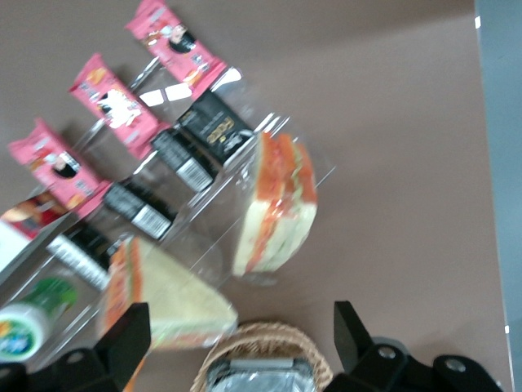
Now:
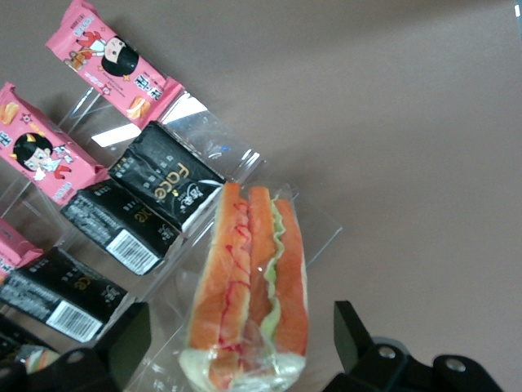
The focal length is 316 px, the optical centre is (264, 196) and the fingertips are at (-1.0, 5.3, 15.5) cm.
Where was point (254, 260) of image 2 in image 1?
[285, 171]
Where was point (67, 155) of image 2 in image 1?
[138, 110]
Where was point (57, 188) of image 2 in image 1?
[128, 134]
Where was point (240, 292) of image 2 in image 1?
[279, 182]
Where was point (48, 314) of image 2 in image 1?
[134, 215]
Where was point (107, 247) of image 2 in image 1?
[177, 171]
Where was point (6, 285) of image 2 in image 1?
[108, 193]
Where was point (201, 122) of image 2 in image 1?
[239, 91]
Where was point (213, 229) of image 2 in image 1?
[254, 159]
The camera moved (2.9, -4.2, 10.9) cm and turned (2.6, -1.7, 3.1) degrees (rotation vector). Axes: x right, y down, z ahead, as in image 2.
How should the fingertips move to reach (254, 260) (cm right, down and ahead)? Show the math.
Same point in image 1: (285, 171)
Lens distortion: small
Corrected for the turn = (285, 171) rotated by (-2.6, 1.7, -3.1) degrees = (293, 184)
Parallax in y = 184 - 260 = -76 px
Pixels from centre = 184 - 196 = -12 px
Depth = (focal length * move down - pixels from centre * move ahead) / parallax = (316 * (-4.2) - (-12) * 10.9) / (-76) = (-1327.2 - (-130.8)) / (-76) = -1196.4 / (-76) = 15.7 cm
Right of the camera = (x - centre x) * depth / focal length = (254 - 264) * 15.7 / 316 = -0.5 cm
Down from the camera = (y - centre y) * depth / focal length = (260 - 196) * 15.7 / 316 = 3.2 cm
Offset = (right, down, depth) - fingertips = (-0.5, 3.2, 15.7) - (-1.0, 5.3, 15.5) = (0.5, -2.1, 0.2) cm
Between the fingers? no
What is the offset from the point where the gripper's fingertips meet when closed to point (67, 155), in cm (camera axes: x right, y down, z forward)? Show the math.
Same point in image 1: (138, 110)
Lens distortion: small
Corrected for the turn = (138, 110) rotated by (-2.6, 1.7, -3.1) degrees = (146, 133)
Parallax in x = 146 - 67 = 79 px
Pixels from centre = 146 - 264 = -118 px
Depth = (focal length * move right - pixels from centre * move ahead) / parallax = (316 * 2.9 - (-118) * 10.9) / 79 = (916.4 - (-1286.2)) / 79 = 2202.6 / 79 = 27.9 cm
Right of the camera ~ -17.6 cm
Down from the camera ~ -3.7 cm
Offset = (right, down, depth) - fingertips = (-17.6, -3.7, 27.9) - (-1.0, 5.3, 15.5) = (-16.6, -9.0, 12.4) cm
Between the fingers? no
